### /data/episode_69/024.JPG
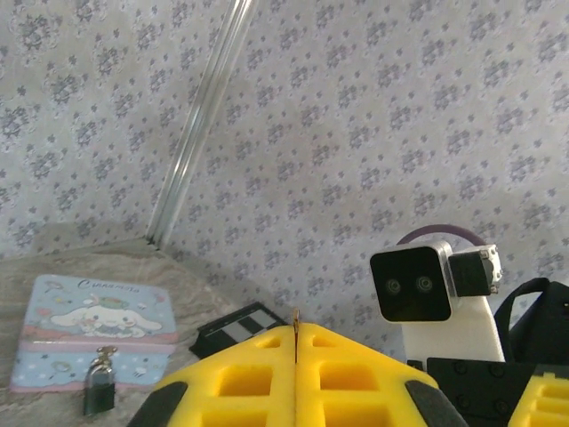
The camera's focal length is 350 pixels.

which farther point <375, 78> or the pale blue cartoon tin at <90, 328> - Point <375, 78>.
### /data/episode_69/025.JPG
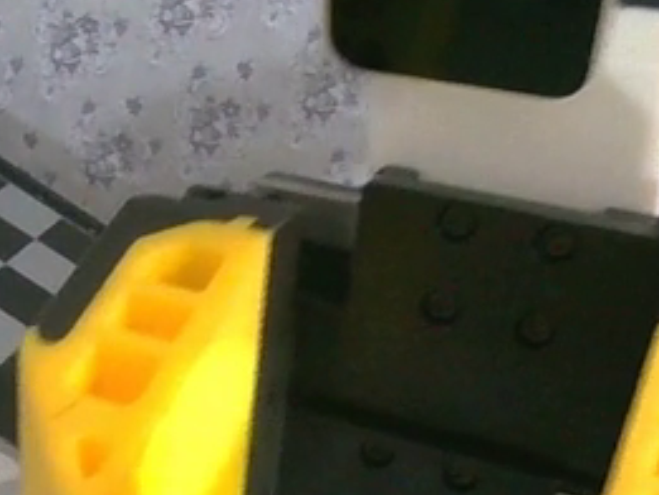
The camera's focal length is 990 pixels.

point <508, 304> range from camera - 165 millimetres.
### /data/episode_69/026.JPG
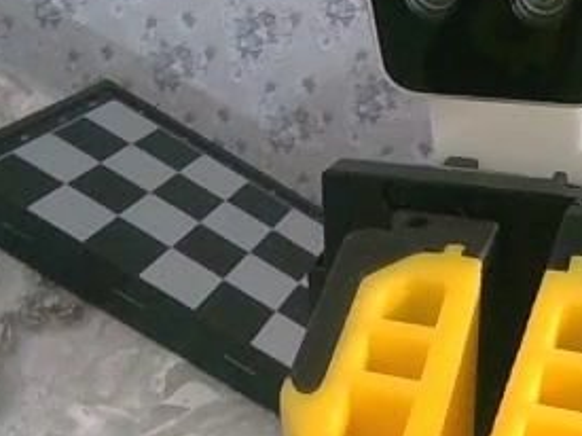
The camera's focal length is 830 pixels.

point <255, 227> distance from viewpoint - 608 millimetres.
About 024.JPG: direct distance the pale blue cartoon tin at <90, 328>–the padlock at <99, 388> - 69 millimetres.
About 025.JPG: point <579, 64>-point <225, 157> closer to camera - Point <579, 64>.
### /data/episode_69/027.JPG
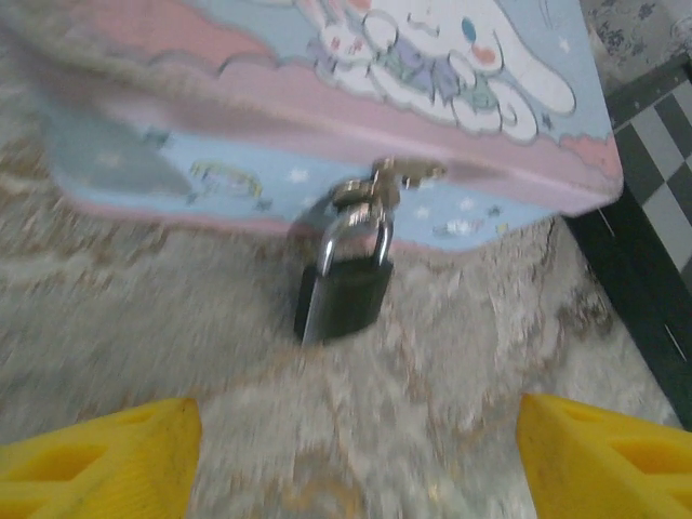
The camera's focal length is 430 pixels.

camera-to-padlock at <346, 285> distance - 136 millimetres.
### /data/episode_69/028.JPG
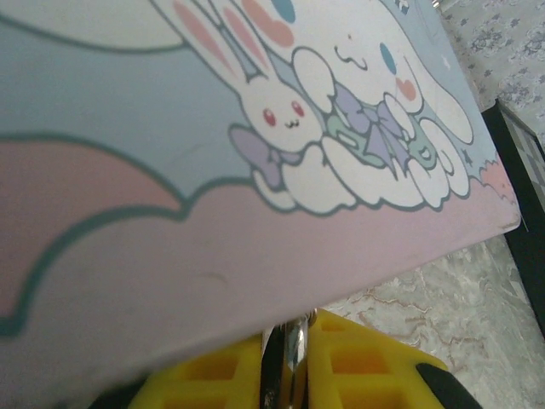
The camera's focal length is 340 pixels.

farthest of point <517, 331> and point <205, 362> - Point <517, 331>.
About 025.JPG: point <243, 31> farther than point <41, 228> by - 102 millimetres.
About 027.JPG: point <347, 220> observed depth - 127 millimetres.
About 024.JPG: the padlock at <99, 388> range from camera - 401 millimetres.
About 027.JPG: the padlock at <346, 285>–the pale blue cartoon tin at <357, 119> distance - 58 millimetres.
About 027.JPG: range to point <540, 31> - 145 millimetres.
